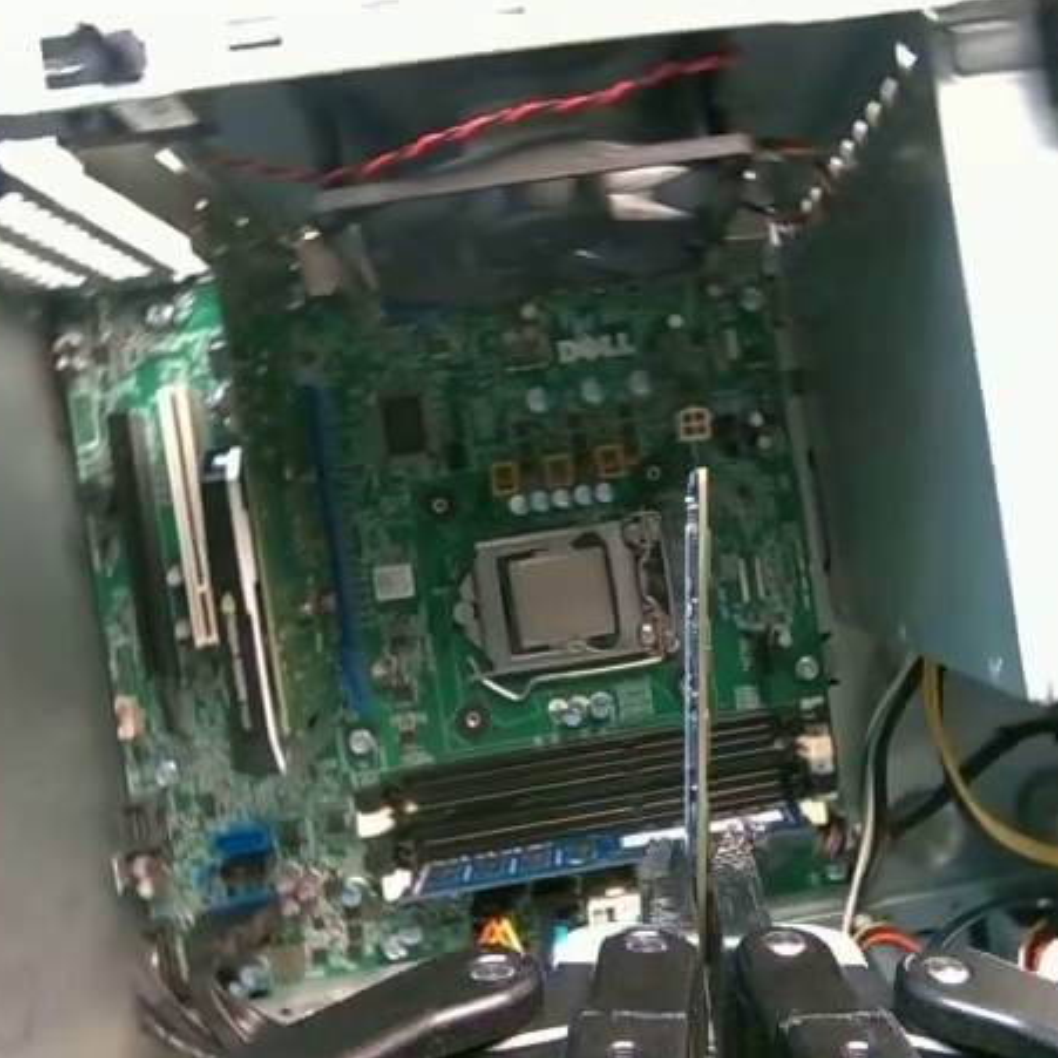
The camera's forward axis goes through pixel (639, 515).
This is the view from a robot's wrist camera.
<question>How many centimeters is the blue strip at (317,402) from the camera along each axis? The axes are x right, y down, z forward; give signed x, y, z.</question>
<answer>-11.0, -3.9, 31.8</answer>
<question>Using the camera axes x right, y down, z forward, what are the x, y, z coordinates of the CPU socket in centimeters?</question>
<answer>-2.3, 2.8, 32.1</answer>
